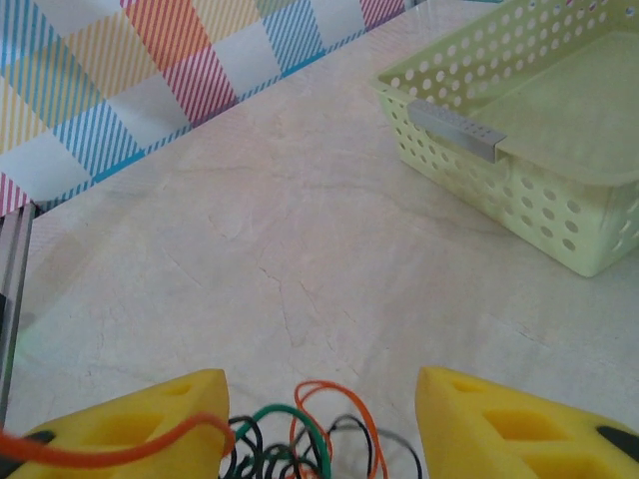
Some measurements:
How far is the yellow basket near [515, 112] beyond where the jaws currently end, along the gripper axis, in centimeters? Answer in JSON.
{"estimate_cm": 30.4}
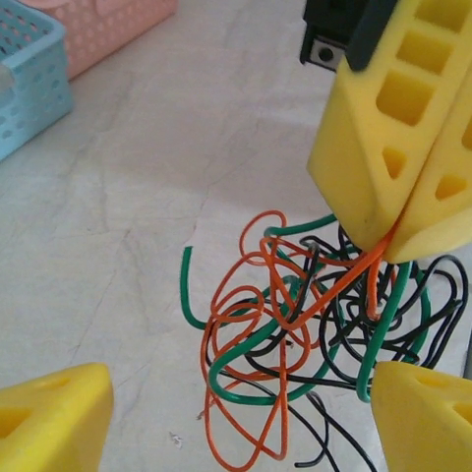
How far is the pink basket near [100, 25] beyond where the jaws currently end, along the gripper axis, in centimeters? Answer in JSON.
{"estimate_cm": 36.3}
